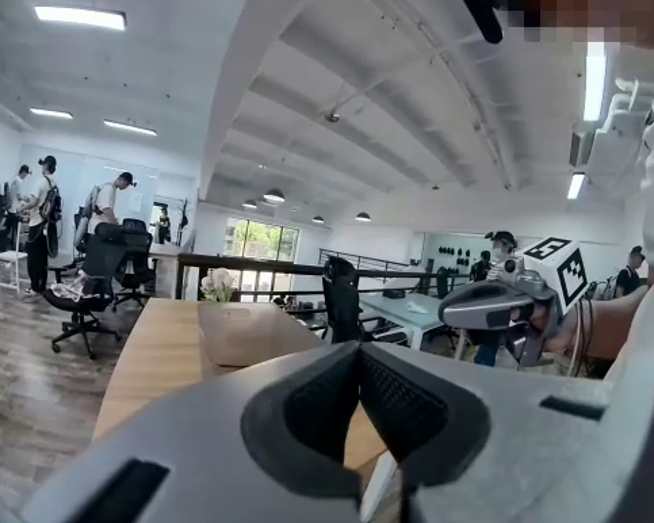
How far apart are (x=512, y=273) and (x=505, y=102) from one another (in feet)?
10.927

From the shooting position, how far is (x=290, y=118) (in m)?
3.683

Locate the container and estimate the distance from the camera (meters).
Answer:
(251, 332), 0.682 meters

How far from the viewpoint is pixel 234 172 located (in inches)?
233.84

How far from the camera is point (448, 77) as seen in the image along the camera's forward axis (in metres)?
1.550

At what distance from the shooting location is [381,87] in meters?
2.351

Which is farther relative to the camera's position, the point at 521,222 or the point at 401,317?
the point at 521,222

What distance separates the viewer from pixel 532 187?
11.156ft

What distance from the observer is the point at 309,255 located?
6397 mm

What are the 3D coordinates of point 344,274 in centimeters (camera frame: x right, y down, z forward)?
(11.2, 8.4, 131.3)

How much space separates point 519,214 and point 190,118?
8.119 m

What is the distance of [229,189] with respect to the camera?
6148mm

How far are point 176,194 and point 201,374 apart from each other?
19.669 feet

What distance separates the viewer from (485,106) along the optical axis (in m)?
1.840

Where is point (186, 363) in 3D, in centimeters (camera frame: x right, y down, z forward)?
(-47.4, 34.4, 59.4)

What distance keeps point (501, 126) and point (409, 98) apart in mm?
1589

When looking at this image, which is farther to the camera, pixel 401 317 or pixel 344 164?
pixel 344 164

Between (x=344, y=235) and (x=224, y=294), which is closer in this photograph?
(x=224, y=294)

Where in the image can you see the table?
(141, 357)
